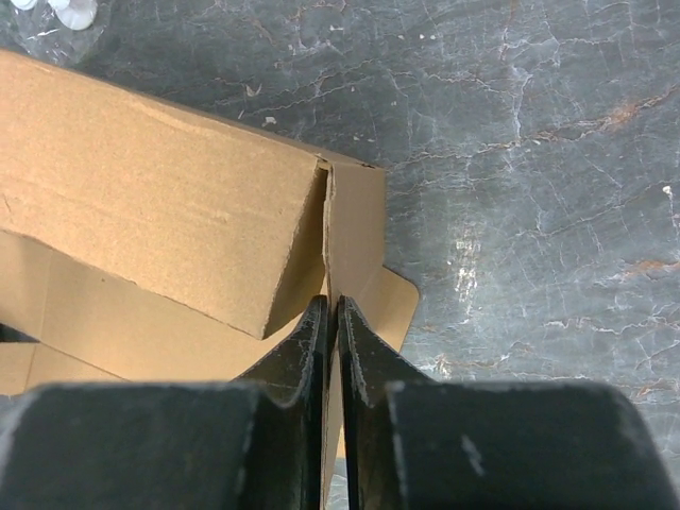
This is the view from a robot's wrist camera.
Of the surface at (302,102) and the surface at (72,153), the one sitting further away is the surface at (302,102).
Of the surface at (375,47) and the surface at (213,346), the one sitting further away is the surface at (213,346).
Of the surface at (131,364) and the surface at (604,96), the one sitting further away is the surface at (131,364).
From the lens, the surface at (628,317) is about 28 centimeters away.
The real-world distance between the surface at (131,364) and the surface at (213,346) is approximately 8 centimeters.
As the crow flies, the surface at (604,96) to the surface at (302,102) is 20 centimeters.
